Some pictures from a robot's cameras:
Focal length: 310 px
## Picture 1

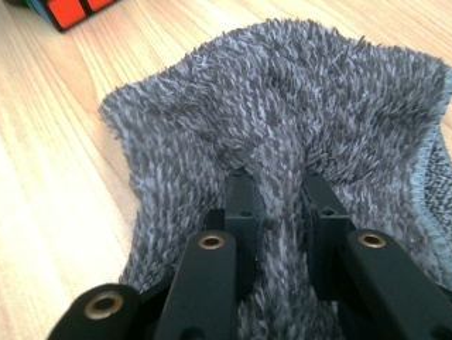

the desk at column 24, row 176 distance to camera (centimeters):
12.8
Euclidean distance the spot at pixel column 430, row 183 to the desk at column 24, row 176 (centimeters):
15.3
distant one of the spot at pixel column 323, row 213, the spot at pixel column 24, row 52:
spot at pixel column 24, row 52
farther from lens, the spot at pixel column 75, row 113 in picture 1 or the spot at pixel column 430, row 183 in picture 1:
spot at pixel column 75, row 113 in picture 1
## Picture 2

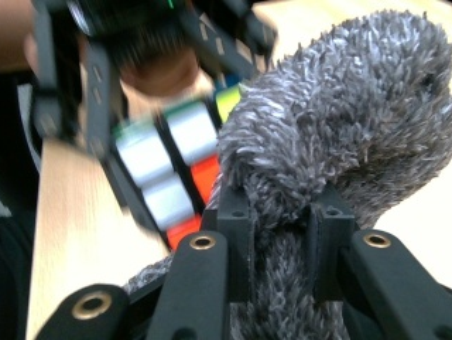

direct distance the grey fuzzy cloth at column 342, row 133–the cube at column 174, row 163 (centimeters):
6.3
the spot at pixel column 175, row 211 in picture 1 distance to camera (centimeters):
9.4
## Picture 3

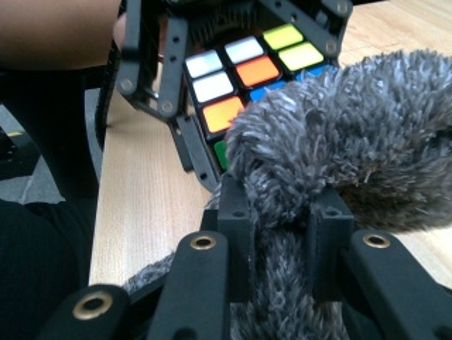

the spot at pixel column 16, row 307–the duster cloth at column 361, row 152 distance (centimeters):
23.1
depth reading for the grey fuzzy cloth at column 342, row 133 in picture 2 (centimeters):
7.8
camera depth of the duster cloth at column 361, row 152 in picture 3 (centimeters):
8.2
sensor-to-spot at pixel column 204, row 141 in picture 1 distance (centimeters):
10.6
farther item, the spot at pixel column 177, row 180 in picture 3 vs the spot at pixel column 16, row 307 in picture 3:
spot at pixel column 177, row 180 in picture 3
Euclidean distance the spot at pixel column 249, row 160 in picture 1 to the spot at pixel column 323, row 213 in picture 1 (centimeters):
3.0
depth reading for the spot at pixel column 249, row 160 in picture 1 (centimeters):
9.5
